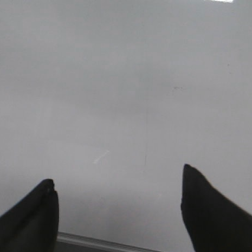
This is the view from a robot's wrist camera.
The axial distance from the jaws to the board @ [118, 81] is 0.193 m.
